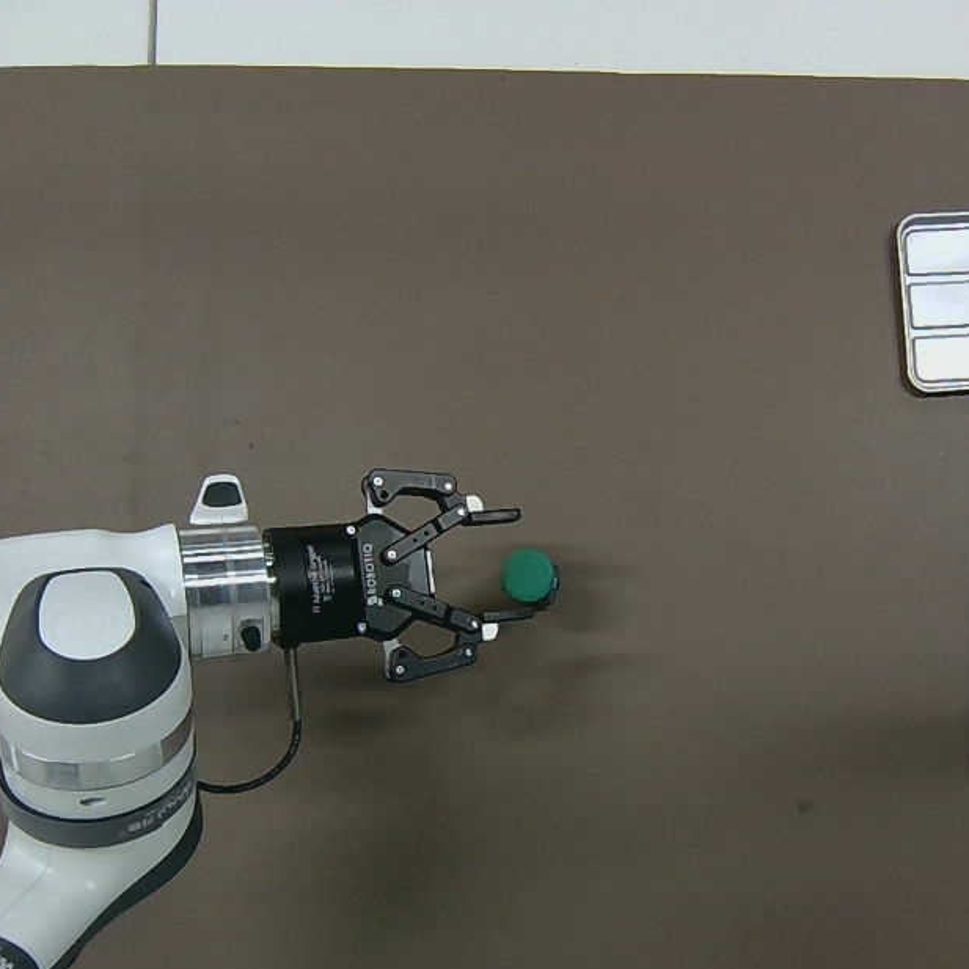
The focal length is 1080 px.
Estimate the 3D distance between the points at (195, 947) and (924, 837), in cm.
56.6
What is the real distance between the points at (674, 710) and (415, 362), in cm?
34.9
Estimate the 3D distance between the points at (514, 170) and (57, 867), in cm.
61.5
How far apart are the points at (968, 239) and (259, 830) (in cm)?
73.6
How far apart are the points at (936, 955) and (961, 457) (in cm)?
38.8
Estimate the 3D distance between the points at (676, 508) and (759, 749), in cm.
20.1
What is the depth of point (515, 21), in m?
0.89
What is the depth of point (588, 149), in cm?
88.3
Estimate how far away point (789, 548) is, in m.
0.85
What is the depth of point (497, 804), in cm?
83.8
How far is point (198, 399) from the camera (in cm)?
86.0
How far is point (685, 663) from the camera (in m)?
0.85
